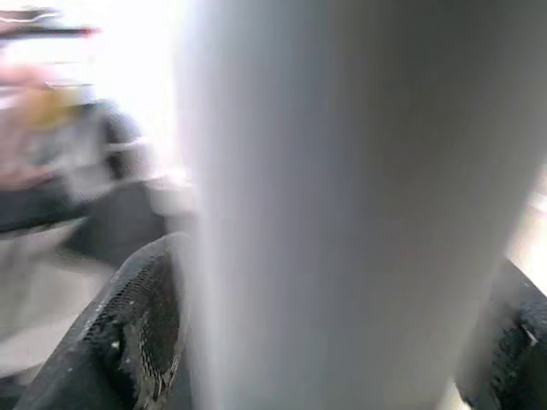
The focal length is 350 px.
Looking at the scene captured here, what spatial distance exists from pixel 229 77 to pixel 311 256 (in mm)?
27

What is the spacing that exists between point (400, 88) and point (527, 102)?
0.017m

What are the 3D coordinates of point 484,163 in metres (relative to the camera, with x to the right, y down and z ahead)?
(0.027, -0.005, 0.045)

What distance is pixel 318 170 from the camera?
1.79 inches

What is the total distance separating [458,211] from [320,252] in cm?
2.0

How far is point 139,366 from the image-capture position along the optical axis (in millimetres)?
64

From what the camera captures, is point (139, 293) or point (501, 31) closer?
point (501, 31)

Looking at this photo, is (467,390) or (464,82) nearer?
(464,82)

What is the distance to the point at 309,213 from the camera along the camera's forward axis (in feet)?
0.157

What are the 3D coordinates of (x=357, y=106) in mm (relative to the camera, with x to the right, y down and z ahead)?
(10, -12, 42)

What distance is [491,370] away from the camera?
0.222 ft

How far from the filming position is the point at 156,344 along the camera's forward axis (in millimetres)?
69

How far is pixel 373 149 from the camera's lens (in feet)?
0.143

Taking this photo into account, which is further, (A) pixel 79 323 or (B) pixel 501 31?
(A) pixel 79 323

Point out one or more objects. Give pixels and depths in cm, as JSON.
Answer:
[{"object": "leg", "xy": [343, 206], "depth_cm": 4.7}]

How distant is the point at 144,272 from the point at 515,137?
2.65 inches

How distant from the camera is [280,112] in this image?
0.143 feet

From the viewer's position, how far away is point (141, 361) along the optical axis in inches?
2.54
